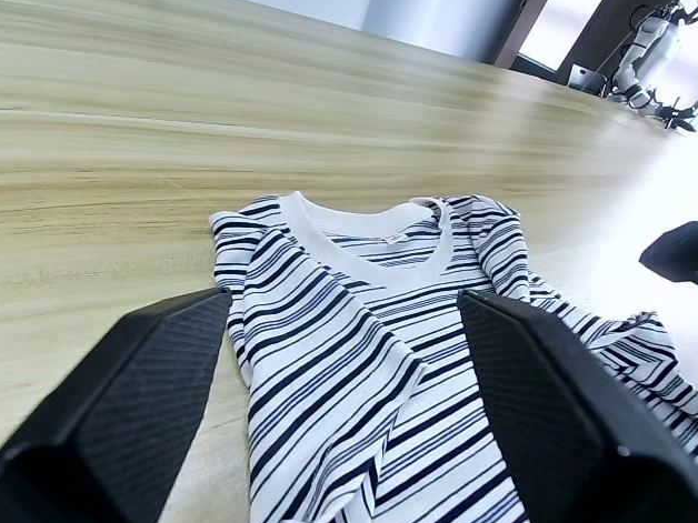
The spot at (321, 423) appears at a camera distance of 14.4 centimeters.
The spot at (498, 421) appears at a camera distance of 7.3 centimeters.
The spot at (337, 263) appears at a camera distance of 22.1 centimeters.
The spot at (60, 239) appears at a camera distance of 18.5 centimeters.
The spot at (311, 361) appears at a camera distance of 16.3 centimeters.
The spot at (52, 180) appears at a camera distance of 21.3 centimeters.
